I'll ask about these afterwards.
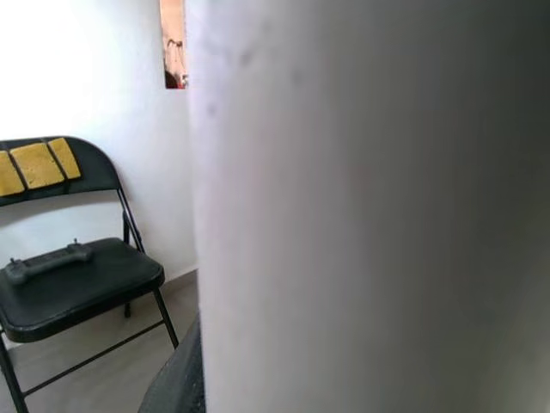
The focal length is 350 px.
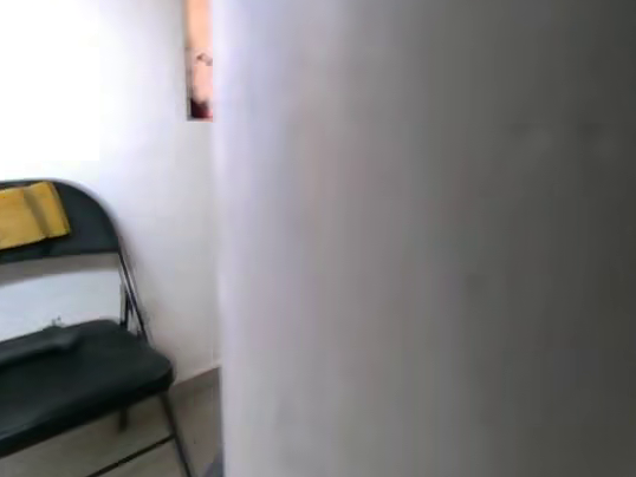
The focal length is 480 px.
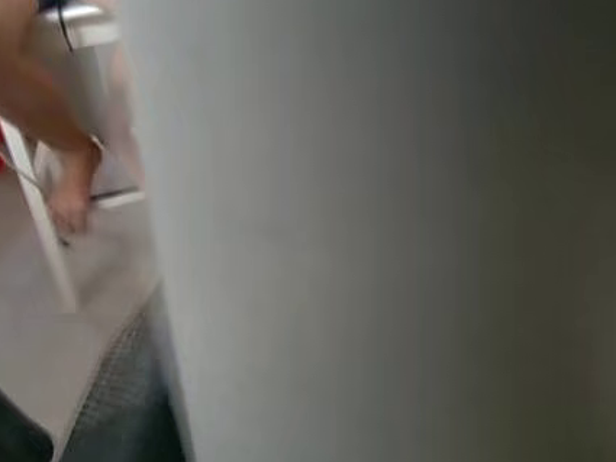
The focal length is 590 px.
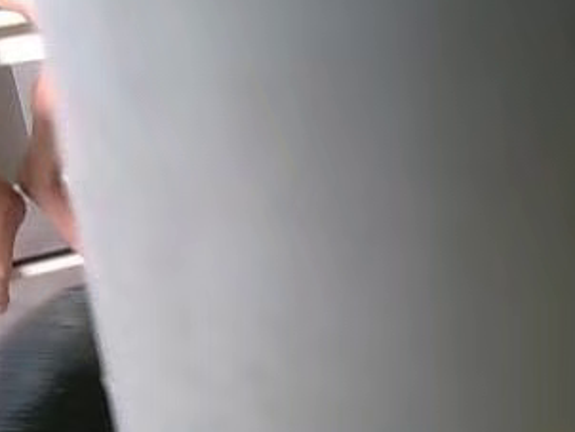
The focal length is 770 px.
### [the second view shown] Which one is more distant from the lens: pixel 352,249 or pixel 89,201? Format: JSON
{"result": "pixel 89,201"}

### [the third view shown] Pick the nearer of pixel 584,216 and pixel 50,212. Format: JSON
{"result": "pixel 584,216"}

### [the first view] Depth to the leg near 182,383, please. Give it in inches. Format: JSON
{"result_in": 2.3}

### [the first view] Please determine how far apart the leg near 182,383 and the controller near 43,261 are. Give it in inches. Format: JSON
{"result_in": 40.2}

